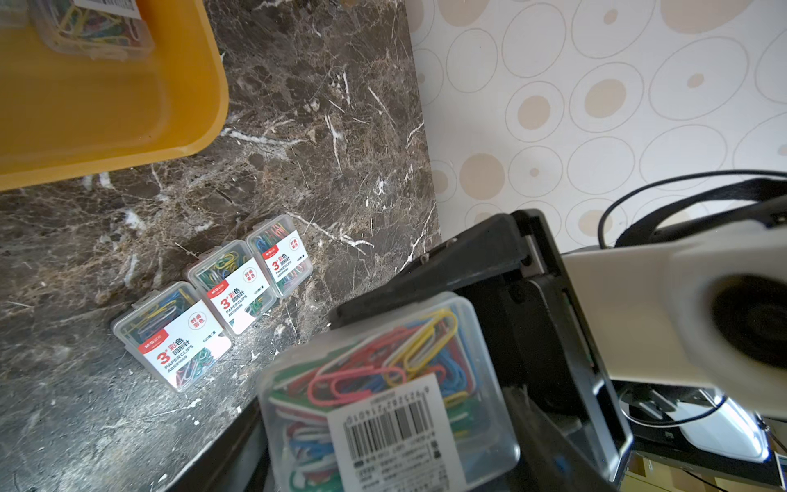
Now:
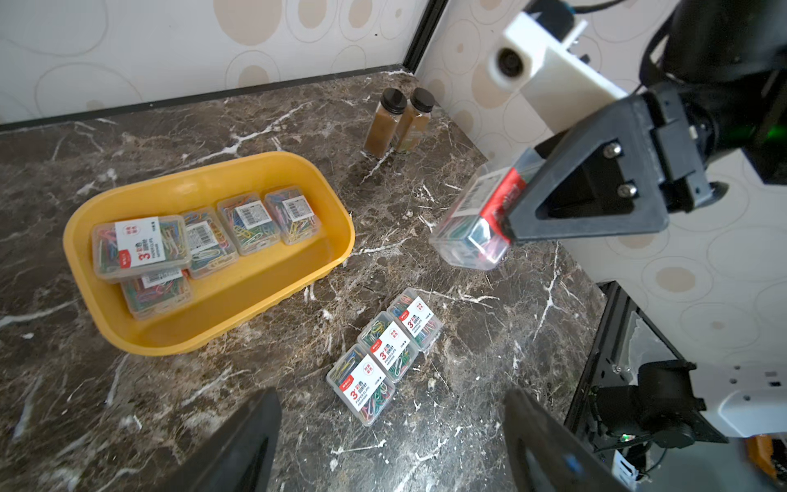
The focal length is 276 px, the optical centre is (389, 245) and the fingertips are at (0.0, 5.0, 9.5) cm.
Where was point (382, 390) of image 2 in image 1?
[212, 349]
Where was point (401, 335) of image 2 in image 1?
[259, 279]
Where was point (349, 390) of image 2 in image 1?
[156, 351]
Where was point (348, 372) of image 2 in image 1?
[160, 323]
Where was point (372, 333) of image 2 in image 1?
[216, 269]
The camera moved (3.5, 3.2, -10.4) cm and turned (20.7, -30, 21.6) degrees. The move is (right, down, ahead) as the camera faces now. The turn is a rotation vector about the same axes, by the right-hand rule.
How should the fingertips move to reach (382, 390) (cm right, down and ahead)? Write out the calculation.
In image 1: (212, 349)
Lens distortion: small
With the camera's turn undone = (212, 349) rotated by (-20.7, 30, -21.6) degrees = (427, 500)
Shift in y = 500 - 390 = 110 px
Pixels from centre = 500 - 245 = 255 px
Depth = (focal length * move down - pixels from centre * move ahead) / shift = (276 * 3.2 - 255 * (-10.4)) / 110 = (883.2 - (-2652)) / 110 = 3535.2 / 110 = 32.1 cm
Right of the camera ≈ -0.8 cm
Down from the camera ≈ 15.8 cm
Offset = (right, down, depth) - fingertips = (-0.8, 15.8, 32.1) - (0.0, 5.0, 9.5) = (-0.8, 10.8, 22.6) cm
Would the fingertips close on that exact spot? no
